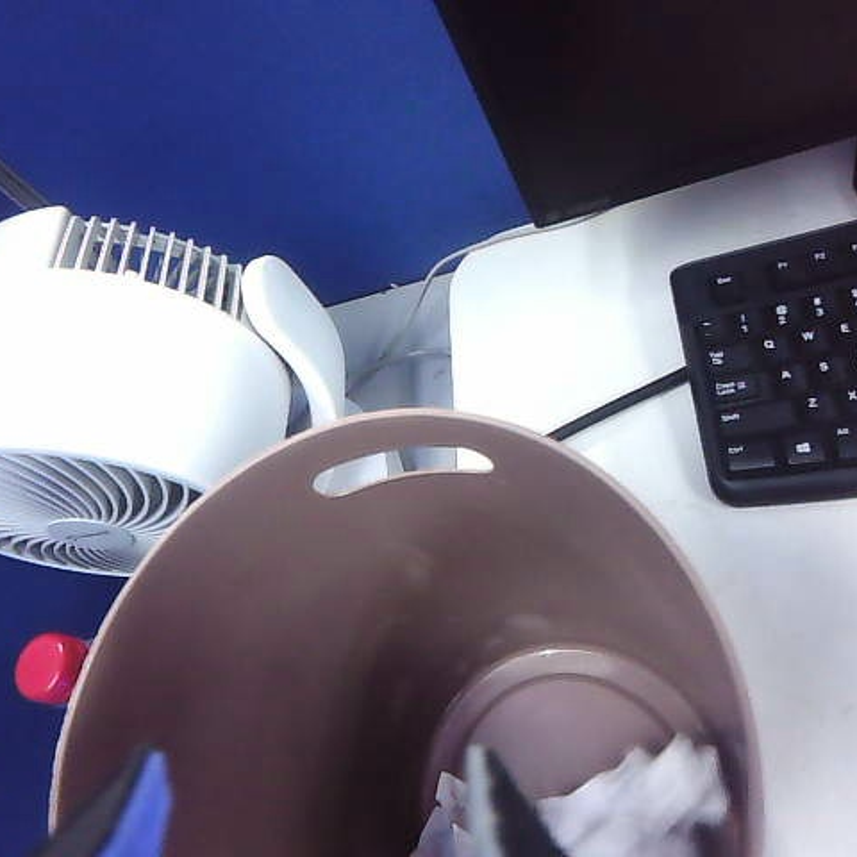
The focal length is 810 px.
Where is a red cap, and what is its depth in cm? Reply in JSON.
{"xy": [52, 668], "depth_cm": 38.9}
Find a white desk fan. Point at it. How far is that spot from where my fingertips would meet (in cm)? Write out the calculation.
Where the fingertips would meet: at (312, 755), depth ≈ 9.5 cm
White desk fan: at (75, 413), depth ≈ 38.1 cm
Ahead = object depth - fingertip depth = 38.1 - 9.5 = 28.6 cm
Right of the fingertips ≈ -13.9 cm
Down from the fingertips ≈ -4.6 cm
Straight-line distance = √(ahead² + right² + down²) = √(28.6² + (-13.9)² + (-4.6)²) = 32.1 cm
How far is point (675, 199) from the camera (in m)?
0.550
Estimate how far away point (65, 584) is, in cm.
56.2
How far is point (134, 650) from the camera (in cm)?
28.0
